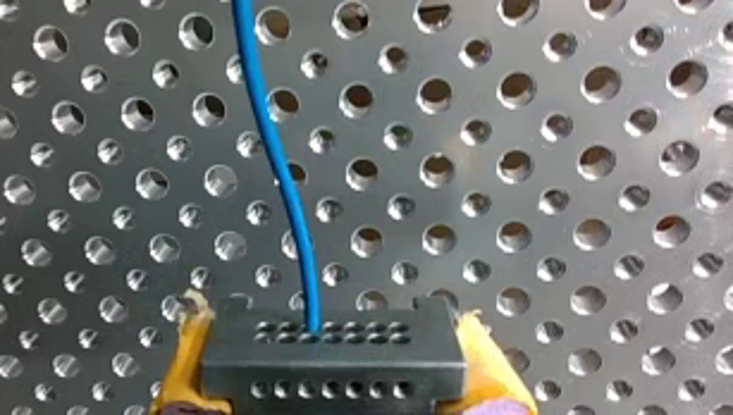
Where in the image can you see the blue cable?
(275,163)

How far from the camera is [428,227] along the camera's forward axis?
200 millimetres

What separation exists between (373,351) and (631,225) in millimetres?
111

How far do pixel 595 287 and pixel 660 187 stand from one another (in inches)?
1.25

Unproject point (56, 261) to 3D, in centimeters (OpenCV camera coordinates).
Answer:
(-9.3, 1.6, 21.1)

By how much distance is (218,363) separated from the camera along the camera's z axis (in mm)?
108

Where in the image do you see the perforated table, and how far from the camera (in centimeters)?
(645, 177), 19.2 centimeters

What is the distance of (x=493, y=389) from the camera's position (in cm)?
11.4

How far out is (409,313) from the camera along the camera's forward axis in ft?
0.405

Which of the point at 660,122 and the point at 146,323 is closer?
the point at 660,122

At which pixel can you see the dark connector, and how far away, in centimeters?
(333, 351), 11.1 centimeters

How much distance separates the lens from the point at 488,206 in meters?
0.198

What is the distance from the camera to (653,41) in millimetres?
184

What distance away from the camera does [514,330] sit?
21.0 centimetres

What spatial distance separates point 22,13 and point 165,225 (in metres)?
0.067

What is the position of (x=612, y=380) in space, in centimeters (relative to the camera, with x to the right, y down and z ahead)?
(7.2, 5.1, 21.3)

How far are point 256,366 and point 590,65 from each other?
0.119m

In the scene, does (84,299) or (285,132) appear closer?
(285,132)

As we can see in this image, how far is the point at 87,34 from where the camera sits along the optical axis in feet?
0.612
